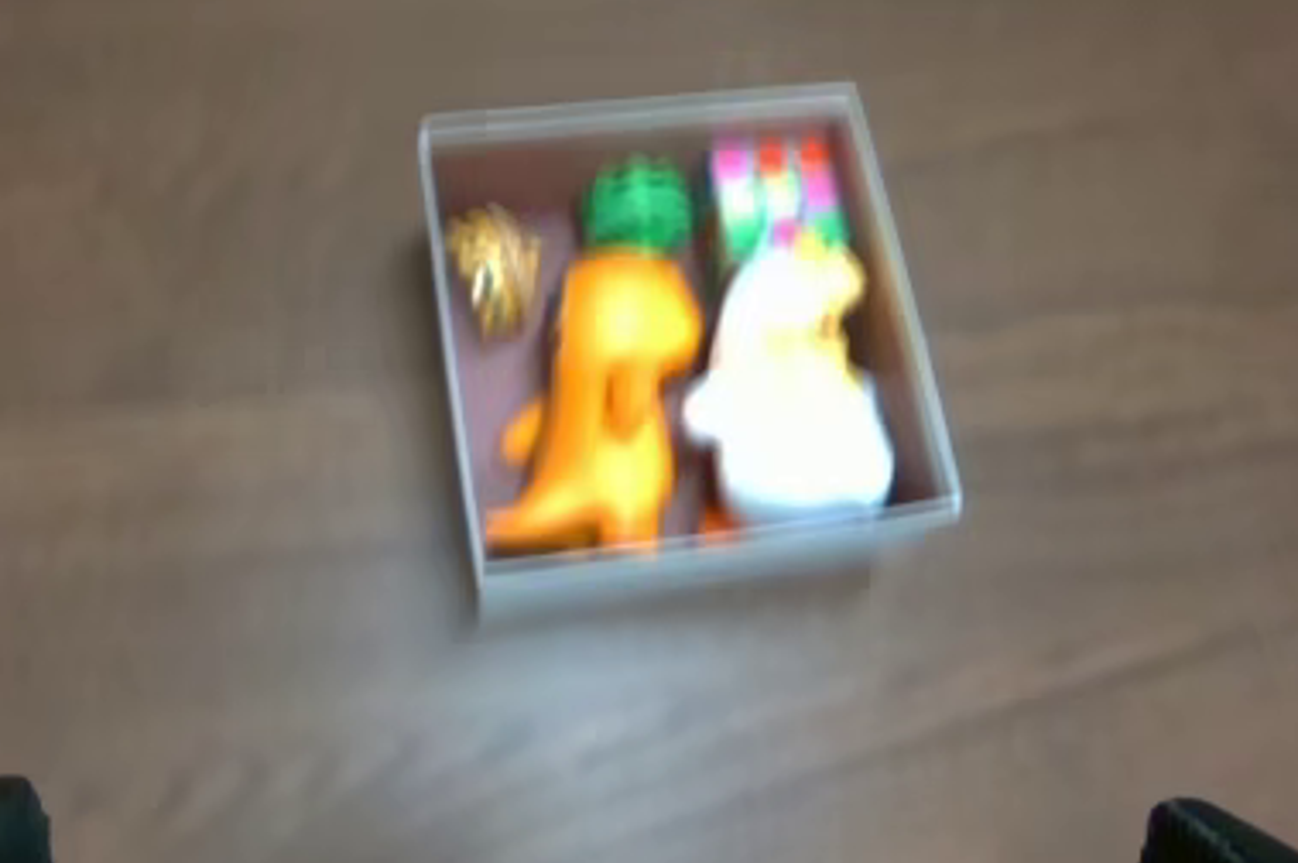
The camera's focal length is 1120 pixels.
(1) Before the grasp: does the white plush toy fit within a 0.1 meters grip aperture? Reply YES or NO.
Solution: YES
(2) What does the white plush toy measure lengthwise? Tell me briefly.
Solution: Estimated 0.114 meters.
